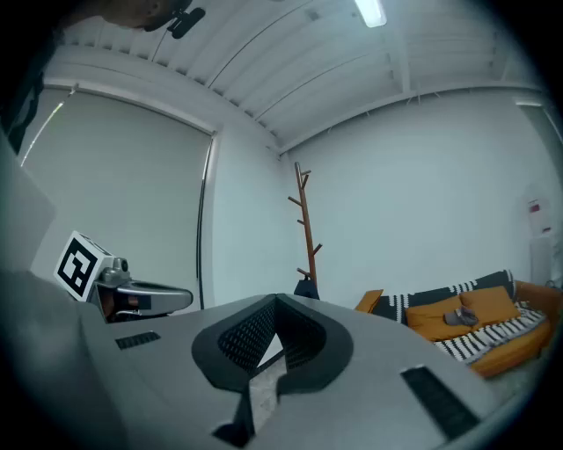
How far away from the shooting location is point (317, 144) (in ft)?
4.734

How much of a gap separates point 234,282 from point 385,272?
1190mm

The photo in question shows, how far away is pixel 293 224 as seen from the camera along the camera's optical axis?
1.530m

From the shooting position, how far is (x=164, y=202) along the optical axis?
0.759 m

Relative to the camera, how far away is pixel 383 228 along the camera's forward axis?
948mm

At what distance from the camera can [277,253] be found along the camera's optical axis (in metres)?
1.309

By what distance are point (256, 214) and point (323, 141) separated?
1.197 meters

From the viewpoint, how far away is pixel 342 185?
121.2 centimetres

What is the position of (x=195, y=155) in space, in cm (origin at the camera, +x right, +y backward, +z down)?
(-74.3, -96.1, -64.1)

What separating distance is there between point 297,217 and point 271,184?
48.0cm

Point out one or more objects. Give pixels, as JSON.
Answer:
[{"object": "cap", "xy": [305, 288]}]

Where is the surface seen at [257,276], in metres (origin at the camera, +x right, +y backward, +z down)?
(-0.195, -1.061, 0.400)

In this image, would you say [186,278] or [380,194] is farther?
[380,194]

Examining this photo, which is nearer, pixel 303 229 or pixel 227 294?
pixel 227 294

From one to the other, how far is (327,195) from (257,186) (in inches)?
28.23

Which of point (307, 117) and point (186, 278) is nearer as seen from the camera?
point (186, 278)

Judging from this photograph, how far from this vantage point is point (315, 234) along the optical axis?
1339 millimetres

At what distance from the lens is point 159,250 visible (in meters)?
0.697
